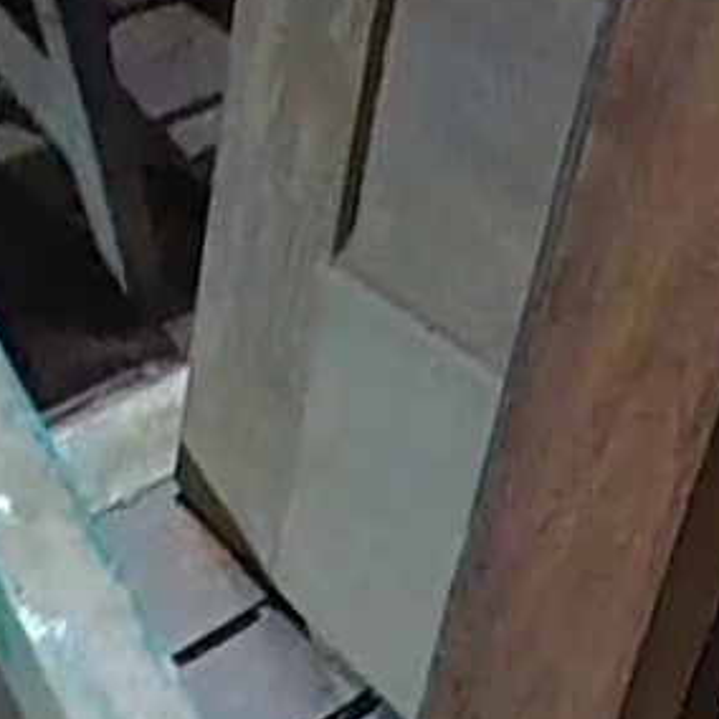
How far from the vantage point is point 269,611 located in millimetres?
877

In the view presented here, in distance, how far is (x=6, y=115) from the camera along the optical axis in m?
1.148

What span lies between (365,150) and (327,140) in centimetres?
2.0

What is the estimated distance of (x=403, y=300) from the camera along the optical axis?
2.502 ft

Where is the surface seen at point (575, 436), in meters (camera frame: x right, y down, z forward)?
(0.081, 0.029, 0.585)

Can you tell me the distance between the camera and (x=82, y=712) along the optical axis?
667 mm

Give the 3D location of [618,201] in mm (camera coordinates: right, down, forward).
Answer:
(88, -53, 540)

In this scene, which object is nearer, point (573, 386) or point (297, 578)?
point (573, 386)

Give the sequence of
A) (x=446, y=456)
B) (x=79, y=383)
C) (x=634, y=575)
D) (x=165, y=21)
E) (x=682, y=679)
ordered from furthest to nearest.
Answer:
(x=165, y=21), (x=79, y=383), (x=446, y=456), (x=682, y=679), (x=634, y=575)

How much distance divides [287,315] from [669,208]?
14.26 inches

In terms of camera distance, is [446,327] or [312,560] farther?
[312,560]

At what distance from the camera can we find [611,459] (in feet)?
1.875

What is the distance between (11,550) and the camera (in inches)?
28.62

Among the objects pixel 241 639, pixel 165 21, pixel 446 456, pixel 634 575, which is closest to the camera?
pixel 634 575

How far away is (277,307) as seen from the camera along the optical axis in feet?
2.828

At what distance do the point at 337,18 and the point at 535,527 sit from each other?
0.970 ft

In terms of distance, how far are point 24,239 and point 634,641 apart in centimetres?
74.6

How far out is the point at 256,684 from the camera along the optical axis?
2.731 ft

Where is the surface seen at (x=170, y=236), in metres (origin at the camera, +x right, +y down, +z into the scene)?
(-0.126, -0.081, 1.049)

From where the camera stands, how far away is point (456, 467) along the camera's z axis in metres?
0.738

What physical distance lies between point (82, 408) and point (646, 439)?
56.4 cm
